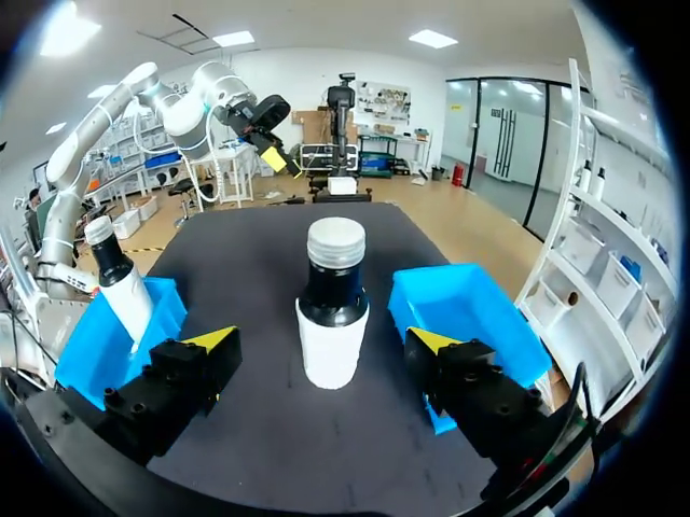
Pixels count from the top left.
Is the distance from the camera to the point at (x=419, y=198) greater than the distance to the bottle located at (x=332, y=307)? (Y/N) Y
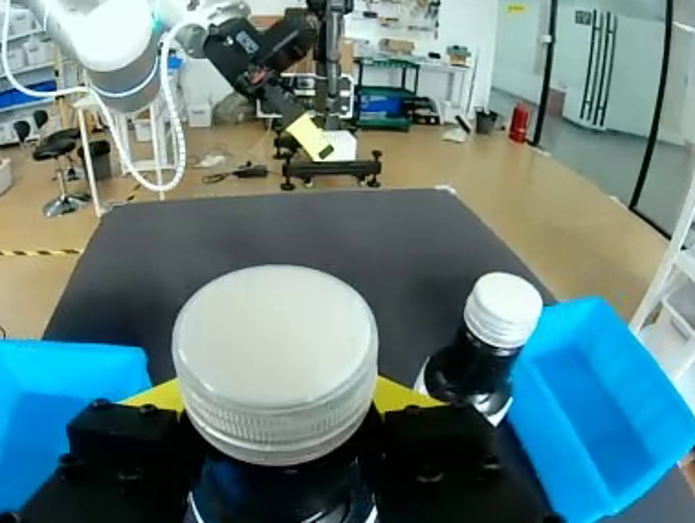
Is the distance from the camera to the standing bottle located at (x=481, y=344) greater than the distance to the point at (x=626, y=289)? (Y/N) N
